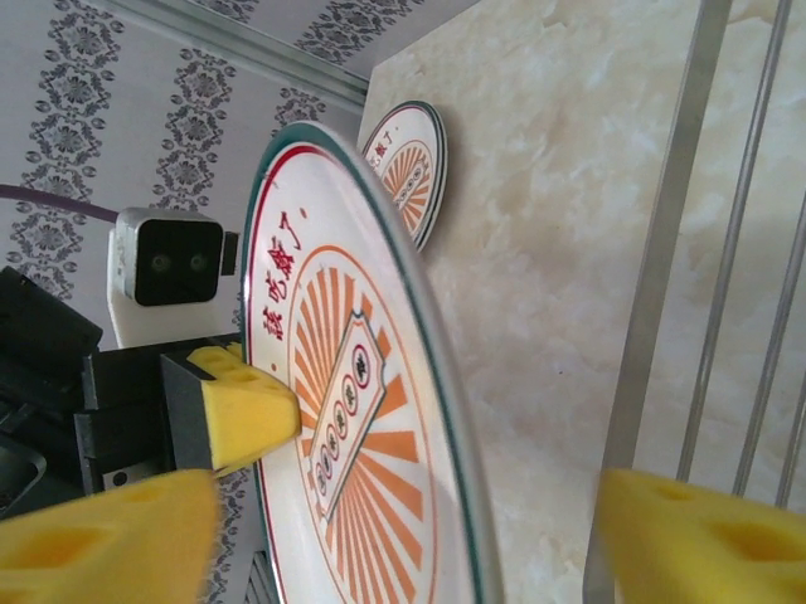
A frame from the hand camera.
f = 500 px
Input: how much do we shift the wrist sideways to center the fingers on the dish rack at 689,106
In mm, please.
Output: Right: 93 millimetres
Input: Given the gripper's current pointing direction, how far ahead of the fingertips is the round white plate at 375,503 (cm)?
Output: 2.6 centimetres
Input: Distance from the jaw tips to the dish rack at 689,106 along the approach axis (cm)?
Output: 10.3 centimetres
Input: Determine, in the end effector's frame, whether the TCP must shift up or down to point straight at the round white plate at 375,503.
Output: Down
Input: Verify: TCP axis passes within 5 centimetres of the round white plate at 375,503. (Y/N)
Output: Y
